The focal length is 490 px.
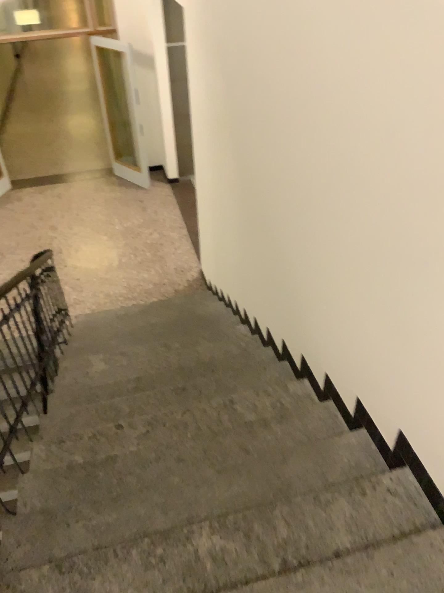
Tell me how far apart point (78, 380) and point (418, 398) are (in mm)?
2423

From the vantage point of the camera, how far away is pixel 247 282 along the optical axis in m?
3.97

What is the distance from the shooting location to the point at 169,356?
3.67 metres

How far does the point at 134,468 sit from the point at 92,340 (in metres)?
2.28

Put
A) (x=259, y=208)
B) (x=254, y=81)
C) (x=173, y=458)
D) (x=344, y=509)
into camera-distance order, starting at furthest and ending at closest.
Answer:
(x=259, y=208), (x=254, y=81), (x=173, y=458), (x=344, y=509)

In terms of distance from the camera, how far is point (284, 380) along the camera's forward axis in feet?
9.55

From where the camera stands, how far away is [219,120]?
398 centimetres

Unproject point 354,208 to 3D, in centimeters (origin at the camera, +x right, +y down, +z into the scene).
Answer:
(54, -33, 201)

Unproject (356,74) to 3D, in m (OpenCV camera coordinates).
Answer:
(0.49, -0.78, 1.79)

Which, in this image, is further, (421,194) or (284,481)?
(284,481)

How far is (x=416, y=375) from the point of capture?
1.74 m

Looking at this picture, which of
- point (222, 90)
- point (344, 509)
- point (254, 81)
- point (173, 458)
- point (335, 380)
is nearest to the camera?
point (344, 509)

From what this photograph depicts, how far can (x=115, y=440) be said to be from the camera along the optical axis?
254 centimetres

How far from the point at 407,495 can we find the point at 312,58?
177cm

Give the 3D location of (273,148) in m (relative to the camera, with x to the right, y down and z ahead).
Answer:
(0.30, -0.82, 2.85)

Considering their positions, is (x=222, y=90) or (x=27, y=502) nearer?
(x=27, y=502)

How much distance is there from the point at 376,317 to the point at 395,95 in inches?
32.9

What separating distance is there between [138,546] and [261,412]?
1.05 m

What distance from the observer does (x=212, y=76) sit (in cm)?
378

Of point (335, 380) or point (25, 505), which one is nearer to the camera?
point (25, 505)

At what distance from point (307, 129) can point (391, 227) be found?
78 centimetres

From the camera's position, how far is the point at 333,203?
2.20m

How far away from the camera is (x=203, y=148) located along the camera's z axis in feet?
14.5
